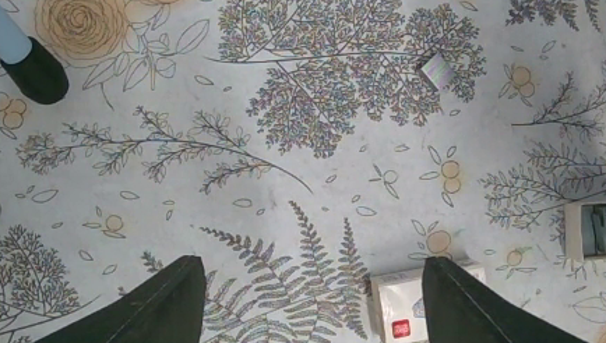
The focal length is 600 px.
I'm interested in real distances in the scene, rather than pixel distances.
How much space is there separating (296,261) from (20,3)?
0.17 m

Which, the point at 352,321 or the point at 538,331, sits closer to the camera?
the point at 538,331

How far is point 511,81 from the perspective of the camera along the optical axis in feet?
1.00

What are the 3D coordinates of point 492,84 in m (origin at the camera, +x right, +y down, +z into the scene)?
(0.096, -0.044, 0.302)

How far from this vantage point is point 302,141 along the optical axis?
288mm

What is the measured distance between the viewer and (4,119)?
26.7 centimetres

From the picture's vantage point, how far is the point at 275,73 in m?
0.28

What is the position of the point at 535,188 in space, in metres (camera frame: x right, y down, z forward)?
(0.121, 0.009, 0.308)

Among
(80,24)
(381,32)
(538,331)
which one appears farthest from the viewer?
(381,32)

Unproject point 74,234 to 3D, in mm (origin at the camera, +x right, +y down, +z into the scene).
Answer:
(-102, 29, 273)

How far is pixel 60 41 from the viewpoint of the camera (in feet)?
0.89

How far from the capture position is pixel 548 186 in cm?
30.9

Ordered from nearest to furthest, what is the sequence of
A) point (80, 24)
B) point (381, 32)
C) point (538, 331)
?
point (538, 331)
point (80, 24)
point (381, 32)

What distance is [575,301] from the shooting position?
31.4 centimetres

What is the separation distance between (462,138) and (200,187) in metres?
0.13

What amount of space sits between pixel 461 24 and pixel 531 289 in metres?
0.14

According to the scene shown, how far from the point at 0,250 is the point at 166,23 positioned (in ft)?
0.41

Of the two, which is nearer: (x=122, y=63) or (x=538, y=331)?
(x=538, y=331)

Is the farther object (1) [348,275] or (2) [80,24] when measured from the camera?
(1) [348,275]

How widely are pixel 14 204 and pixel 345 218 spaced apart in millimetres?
150

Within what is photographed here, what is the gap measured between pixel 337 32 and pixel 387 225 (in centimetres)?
9.7

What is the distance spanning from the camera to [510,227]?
1.005 ft

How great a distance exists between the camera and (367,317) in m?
0.30
